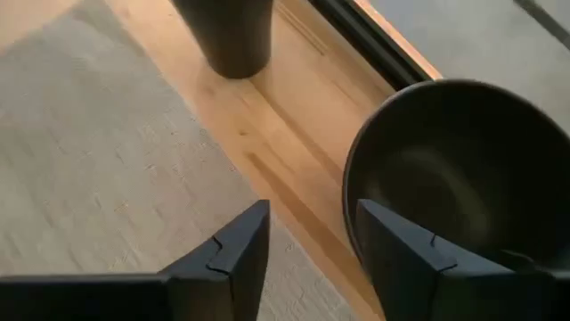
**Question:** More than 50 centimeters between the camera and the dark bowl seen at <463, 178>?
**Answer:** no

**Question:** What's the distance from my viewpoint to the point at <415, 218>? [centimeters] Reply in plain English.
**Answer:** The camera is 21.9 centimeters from the point at <415, 218>.

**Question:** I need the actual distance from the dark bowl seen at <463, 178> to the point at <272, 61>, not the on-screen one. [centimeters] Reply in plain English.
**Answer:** Roughly 18.1 centimeters.

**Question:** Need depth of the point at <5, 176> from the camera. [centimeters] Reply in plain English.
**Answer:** 22.7 centimeters or so.

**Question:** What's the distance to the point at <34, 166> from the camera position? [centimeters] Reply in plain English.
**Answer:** Roughly 22.9 centimeters.

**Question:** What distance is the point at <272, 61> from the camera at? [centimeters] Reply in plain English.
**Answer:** I'd say 25.4 centimeters.

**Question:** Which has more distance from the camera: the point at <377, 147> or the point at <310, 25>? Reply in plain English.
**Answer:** The point at <310, 25> is further.

